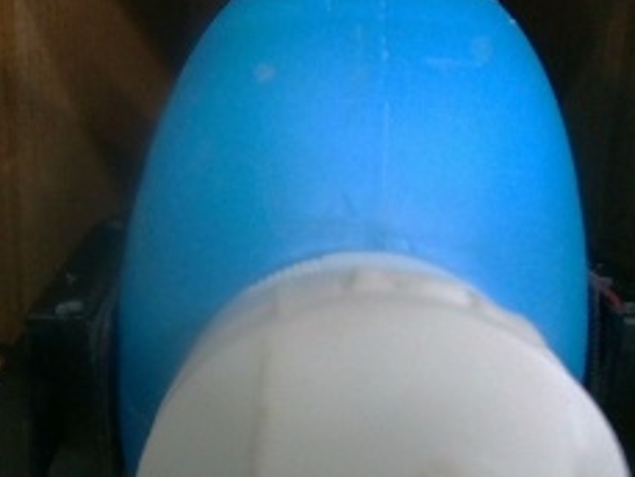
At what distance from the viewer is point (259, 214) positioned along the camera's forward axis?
0.067m

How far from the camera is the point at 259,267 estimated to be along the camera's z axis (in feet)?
0.218

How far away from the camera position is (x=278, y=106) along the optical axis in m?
0.068

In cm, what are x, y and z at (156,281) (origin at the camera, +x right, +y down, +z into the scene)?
(-1.9, 0.5, 7.1)

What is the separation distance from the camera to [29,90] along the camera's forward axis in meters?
0.089

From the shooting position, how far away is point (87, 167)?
0.336 ft

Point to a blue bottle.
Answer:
[367,128]

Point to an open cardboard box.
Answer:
(6,128)

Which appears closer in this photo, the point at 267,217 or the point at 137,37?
the point at 267,217

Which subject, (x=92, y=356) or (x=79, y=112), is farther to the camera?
(x=79, y=112)

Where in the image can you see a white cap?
(381, 420)

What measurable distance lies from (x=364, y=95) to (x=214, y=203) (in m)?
0.021

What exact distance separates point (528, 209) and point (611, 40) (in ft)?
0.098

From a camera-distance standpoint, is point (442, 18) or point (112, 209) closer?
point (442, 18)

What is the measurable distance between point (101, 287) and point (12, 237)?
0.014 m

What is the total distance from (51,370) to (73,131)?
0.176ft

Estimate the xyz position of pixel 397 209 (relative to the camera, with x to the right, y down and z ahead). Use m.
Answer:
(0.009, -0.003, 0.068)

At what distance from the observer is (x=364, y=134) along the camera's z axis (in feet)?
0.223

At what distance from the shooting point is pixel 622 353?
74mm

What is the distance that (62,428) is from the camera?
72 mm
